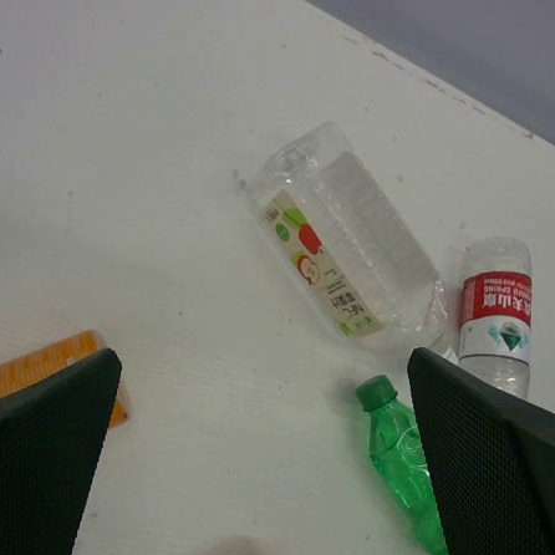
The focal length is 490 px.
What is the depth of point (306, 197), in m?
0.37
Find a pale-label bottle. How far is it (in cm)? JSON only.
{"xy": [345, 250], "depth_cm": 37.5}
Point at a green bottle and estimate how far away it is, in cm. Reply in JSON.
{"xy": [407, 467], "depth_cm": 38.2}
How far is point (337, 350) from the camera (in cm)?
43.1
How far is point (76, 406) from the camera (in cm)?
12.2
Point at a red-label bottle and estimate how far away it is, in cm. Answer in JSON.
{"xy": [494, 311], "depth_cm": 45.0}
